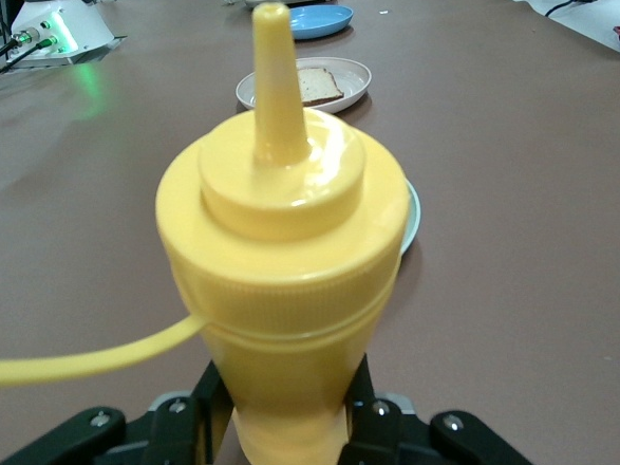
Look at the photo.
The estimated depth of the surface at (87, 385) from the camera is 0.29 m.
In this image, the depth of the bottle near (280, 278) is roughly 0.08 m.
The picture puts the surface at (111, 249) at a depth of 0.39 m.
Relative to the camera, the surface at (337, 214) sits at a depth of 0.08 m.
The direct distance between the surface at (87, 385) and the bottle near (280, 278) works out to 0.27 m.
